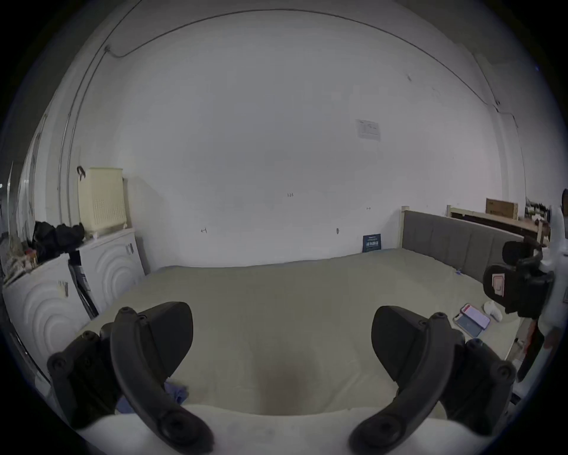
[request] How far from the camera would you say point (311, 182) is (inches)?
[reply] 44.7
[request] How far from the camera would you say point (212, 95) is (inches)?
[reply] 36.7
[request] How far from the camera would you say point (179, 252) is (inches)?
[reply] 44.9
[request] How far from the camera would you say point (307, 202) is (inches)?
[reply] 45.6
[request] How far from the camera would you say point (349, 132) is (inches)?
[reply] 42.7
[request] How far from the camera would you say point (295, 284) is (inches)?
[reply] 33.4
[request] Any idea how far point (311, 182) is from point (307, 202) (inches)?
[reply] 5.7
